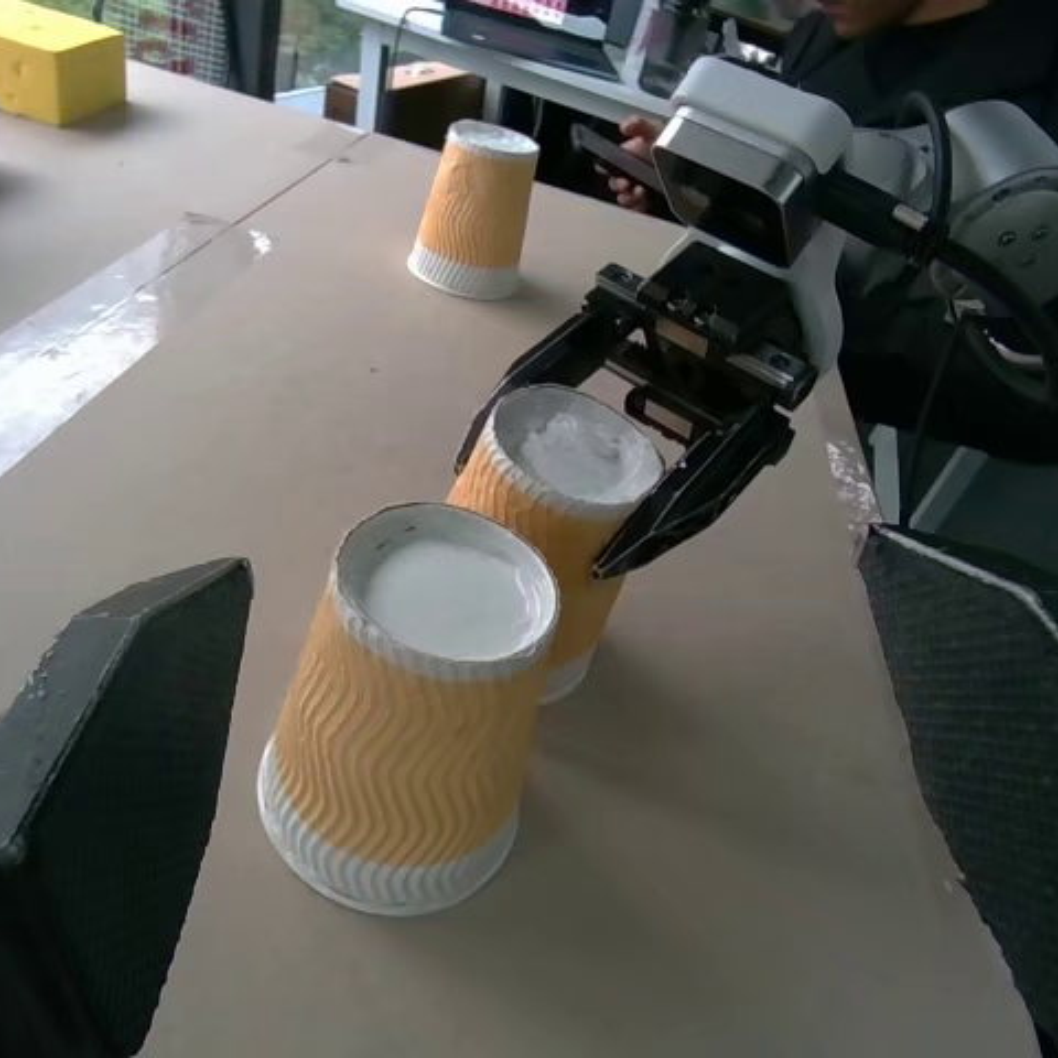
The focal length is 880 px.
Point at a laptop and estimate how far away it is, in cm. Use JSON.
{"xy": [567, 34], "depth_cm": 137.0}
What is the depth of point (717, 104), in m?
0.23
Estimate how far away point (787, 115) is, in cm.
22.2
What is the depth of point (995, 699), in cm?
7.3
